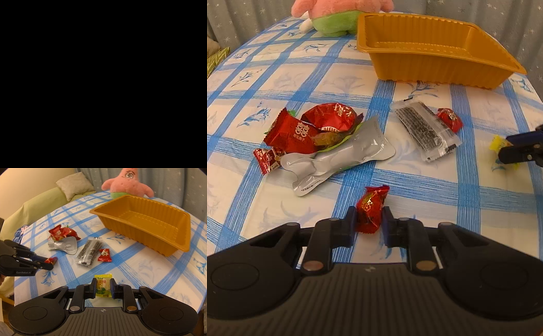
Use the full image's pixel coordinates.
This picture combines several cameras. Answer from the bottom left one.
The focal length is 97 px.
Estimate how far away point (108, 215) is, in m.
0.226
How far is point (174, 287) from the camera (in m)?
0.155
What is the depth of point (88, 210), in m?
0.427
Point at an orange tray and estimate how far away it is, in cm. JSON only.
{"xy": [148, 222], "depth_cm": 29.7}
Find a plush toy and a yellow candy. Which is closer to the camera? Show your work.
Plush toy: pixel (126, 182), depth ≈ 31.5 cm
Yellow candy: pixel (103, 286), depth ≈ 13.5 cm
Depths: 13.5 < 31.5
Answer: yellow candy
